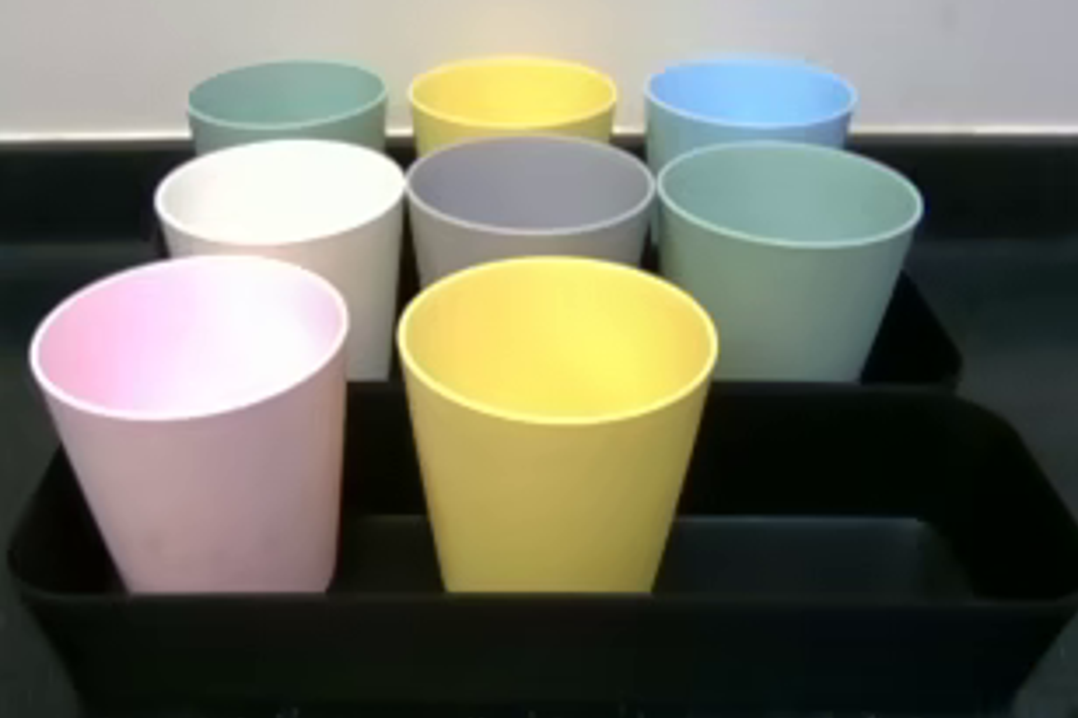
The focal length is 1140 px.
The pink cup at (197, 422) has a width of seven centimetres.
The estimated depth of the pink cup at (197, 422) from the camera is twenty-four centimetres.
